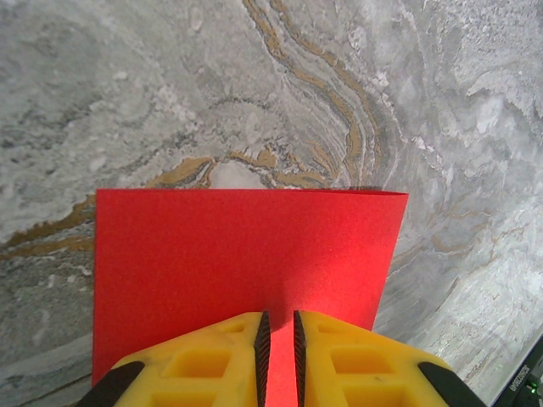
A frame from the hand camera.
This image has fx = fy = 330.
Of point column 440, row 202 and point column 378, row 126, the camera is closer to point column 378, row 126.
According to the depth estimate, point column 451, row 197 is 0.147 meters from the camera.
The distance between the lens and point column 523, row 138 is 0.183 meters.
